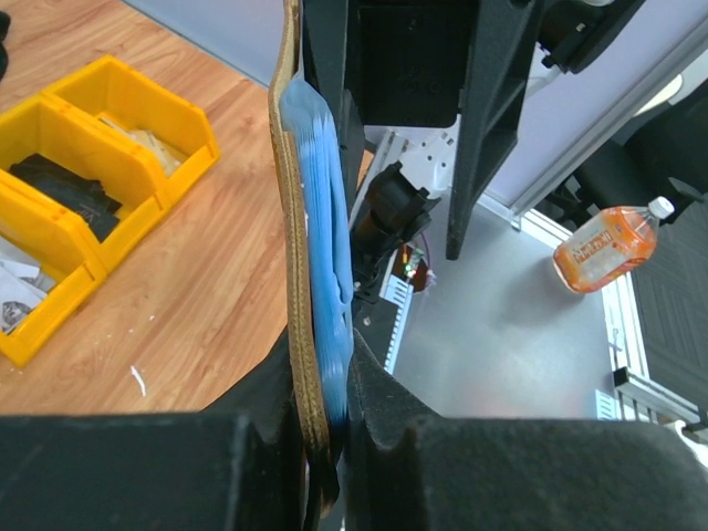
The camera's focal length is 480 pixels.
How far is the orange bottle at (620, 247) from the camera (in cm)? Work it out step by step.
Actual size ≈ 10.6 cm
Opposite edges: (597, 214), (634, 267)
Size in pixels = √((634 - 597)² + (267 - 214)²) = 65 px
Distance = focal length × actual size / size in pixels = 480 × 10.6 / 65 = 78.3 cm
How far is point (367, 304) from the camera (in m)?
0.64
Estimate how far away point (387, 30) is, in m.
0.18
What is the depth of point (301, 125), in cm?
9.4
